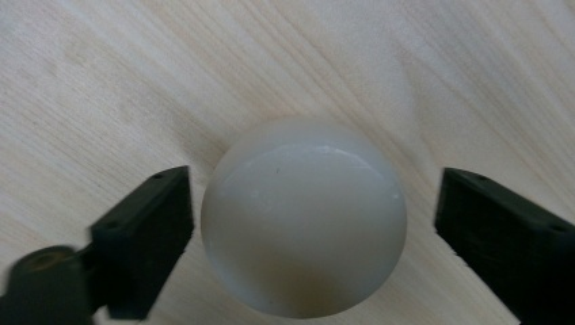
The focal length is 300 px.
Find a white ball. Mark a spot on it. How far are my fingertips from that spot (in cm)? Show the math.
Where the fingertips would meet: pixel (310, 184), depth ≈ 11.2 cm
White ball: pixel (304, 221), depth ≈ 8.0 cm
Forward = object depth − fingertip depth = 8.0 − 11.2 = -3.2 cm
Right of the fingertips ≈ -0.4 cm
Down from the fingertips ≈ 0.8 cm
Total distance = √(forward² + right² + down²) = √((-3.2)² + (-0.4)² + 0.8²) = 3.3 cm
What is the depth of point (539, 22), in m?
0.109
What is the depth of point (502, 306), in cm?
14.9
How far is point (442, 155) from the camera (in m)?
0.122
